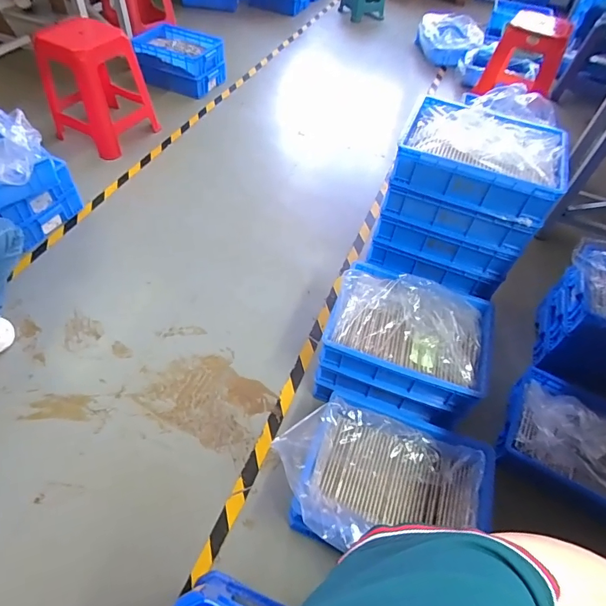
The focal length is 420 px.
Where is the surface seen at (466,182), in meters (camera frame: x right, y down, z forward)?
(0.405, -0.300, 1.041)

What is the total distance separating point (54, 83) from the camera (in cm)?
176.6

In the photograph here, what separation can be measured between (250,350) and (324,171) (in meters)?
1.061

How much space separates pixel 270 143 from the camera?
2081 millimetres

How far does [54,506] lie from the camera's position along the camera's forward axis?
1.037 meters

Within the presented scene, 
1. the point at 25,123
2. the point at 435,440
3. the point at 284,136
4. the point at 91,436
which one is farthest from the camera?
the point at 284,136

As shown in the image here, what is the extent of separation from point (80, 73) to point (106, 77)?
0.373m

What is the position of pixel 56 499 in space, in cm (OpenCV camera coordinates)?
(-61.6, 49.1, 104.5)

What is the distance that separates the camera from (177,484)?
108.8 cm

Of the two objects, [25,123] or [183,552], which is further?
[25,123]

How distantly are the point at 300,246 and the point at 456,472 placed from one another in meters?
1.038

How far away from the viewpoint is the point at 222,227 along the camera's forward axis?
70.49 inches

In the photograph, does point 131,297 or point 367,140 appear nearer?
point 131,297

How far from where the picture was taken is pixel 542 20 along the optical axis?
220.4cm

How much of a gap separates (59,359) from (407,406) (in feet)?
3.409

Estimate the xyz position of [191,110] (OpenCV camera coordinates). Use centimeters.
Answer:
(-57.7, -99.8, 217.3)

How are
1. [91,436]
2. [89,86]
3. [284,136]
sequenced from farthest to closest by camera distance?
[284,136] > [89,86] > [91,436]

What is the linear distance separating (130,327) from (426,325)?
93.3cm

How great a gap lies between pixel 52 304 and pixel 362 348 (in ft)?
3.457

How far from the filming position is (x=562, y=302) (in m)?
1.375

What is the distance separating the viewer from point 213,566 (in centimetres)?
98.5

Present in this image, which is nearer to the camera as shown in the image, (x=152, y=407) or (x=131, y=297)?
(x=152, y=407)

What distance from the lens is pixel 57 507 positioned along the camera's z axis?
1036 mm
